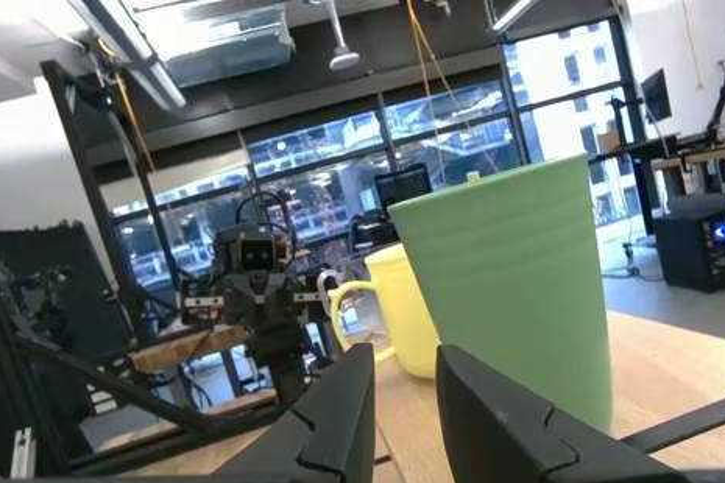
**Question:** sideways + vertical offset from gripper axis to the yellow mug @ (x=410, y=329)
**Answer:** 1.7 cm to the right, then 9.3 cm down

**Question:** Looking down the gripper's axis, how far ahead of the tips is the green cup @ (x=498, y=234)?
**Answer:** 8.1 cm

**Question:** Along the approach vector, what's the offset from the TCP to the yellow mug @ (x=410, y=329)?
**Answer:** 20.3 cm

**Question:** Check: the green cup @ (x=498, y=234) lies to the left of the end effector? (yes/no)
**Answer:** No

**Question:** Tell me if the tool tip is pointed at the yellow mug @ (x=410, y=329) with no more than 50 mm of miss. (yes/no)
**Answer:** No

